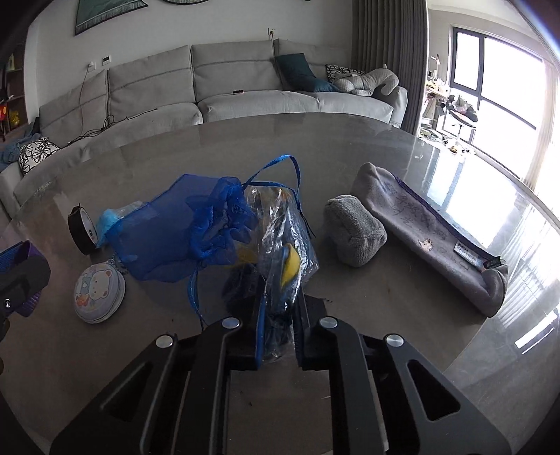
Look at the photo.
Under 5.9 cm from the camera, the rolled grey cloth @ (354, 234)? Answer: no
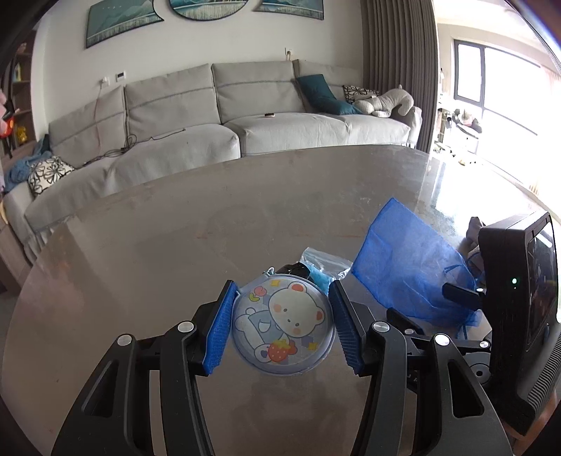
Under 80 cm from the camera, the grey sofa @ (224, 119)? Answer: no
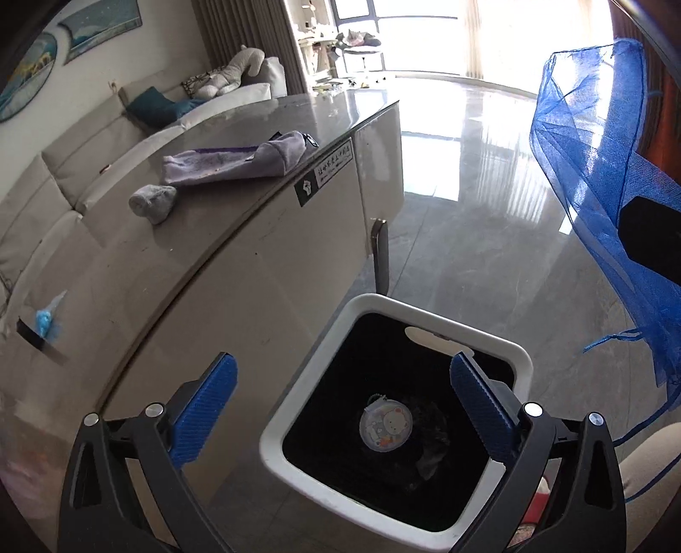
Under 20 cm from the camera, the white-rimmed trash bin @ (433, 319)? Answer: no
